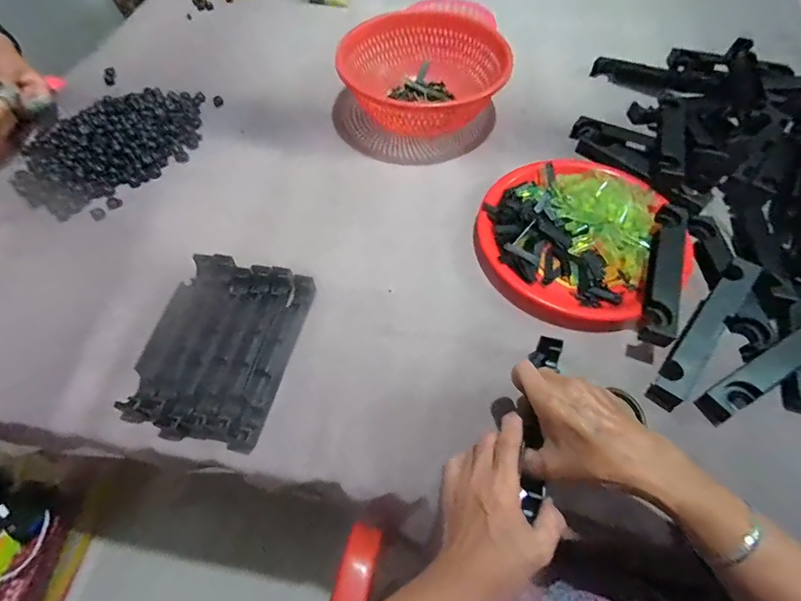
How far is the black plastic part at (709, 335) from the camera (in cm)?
47.8
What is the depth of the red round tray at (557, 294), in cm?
56.9
